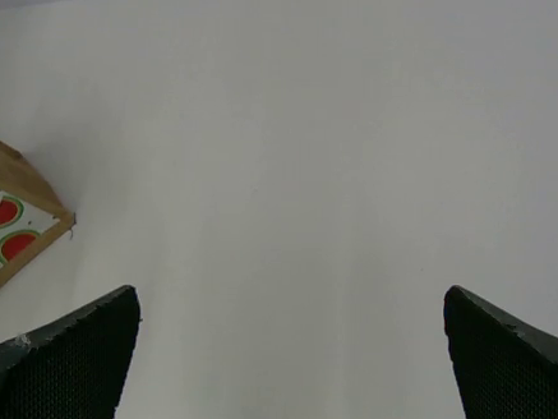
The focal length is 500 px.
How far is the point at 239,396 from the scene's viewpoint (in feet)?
1.35

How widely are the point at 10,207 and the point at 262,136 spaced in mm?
249

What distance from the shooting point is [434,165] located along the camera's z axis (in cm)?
46.0

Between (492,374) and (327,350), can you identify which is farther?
(327,350)

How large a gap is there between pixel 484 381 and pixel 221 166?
42.9 centimetres

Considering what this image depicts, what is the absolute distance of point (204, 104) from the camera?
1.854 ft

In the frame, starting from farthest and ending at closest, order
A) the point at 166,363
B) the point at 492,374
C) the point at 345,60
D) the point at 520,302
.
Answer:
the point at 345,60 > the point at 166,363 > the point at 520,302 > the point at 492,374

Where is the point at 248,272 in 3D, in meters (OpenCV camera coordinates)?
(-0.028, 0.058, 0.460)

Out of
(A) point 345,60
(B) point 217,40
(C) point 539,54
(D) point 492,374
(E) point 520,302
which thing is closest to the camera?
(D) point 492,374

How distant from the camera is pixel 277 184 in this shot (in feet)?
1.62

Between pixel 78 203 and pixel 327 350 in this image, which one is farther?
pixel 78 203

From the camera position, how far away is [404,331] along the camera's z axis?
1.317 ft

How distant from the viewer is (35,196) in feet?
1.65

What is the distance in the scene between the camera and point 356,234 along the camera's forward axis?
0.45 metres

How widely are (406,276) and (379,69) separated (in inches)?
9.00

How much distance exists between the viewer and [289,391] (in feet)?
1.33

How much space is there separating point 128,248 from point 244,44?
0.887ft

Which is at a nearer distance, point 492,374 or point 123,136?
point 492,374

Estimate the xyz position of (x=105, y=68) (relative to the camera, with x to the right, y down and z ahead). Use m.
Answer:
(-0.214, -0.174, 0.632)

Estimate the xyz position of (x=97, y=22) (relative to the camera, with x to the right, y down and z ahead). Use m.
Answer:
(-0.239, -0.247, 0.676)

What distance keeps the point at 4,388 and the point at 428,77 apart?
1.625ft

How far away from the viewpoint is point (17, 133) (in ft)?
2.04

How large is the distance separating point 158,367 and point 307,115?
0.28 meters
